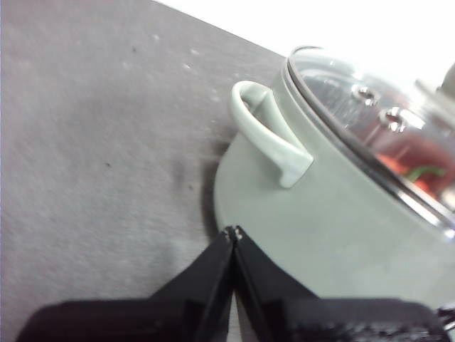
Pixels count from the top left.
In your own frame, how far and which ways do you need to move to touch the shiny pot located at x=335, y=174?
0.053 meters right, 0.012 meters up, 0.040 meters forward
